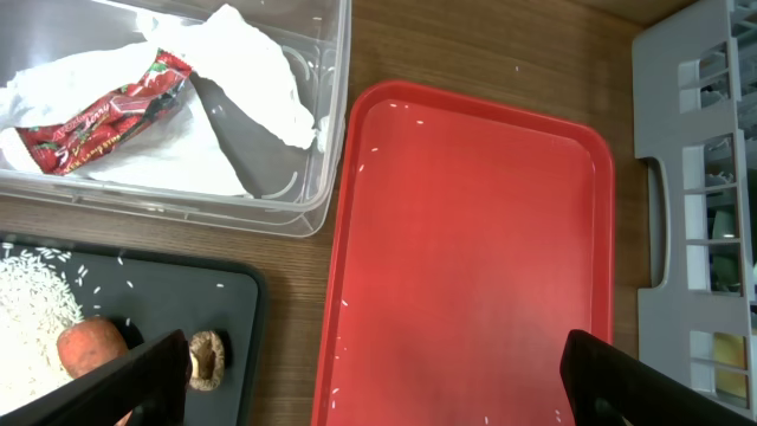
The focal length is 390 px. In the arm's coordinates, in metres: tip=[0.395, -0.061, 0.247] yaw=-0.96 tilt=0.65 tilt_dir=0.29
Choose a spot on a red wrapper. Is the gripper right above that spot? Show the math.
Red wrapper: at (69, 143)
Where the gripper would land: (309, 295)
Offset right in the picture ~ -0.180 m
Offset up in the picture ~ 0.110 m
Picture right, in the arm's axes = (cos(yaw), sin(yaw)) = (cos(-0.96), sin(-0.96)) = (0.574, -0.819)
Picture up, in the arm's axes = (-sin(yaw), cos(yaw)) = (0.819, 0.574)
Move = offset right * picture right + offset up * picture up = -0.180 * (0.574, -0.819) + 0.110 * (0.819, 0.574) = (-0.013, 0.211) m
Target = tip + move = (0.395, -0.061) + (-0.013, 0.211) = (0.382, 0.150) m
Distance to move = sqrt((-0.013)**2 + 0.211**2) = 0.211 m
Lined up (within 0.02 m)? 0.211 >= 0.02, so no
